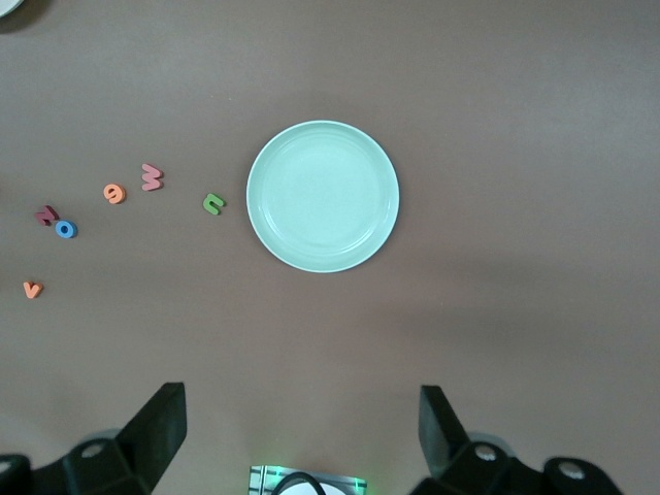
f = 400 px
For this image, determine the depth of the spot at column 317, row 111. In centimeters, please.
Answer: 51.6cm.
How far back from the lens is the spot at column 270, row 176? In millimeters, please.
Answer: 530mm.
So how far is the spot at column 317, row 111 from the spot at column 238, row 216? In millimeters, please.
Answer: 176mm.
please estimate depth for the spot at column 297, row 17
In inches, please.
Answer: 19.3in.
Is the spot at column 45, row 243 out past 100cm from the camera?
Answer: No.
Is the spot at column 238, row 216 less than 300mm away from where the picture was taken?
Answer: No.
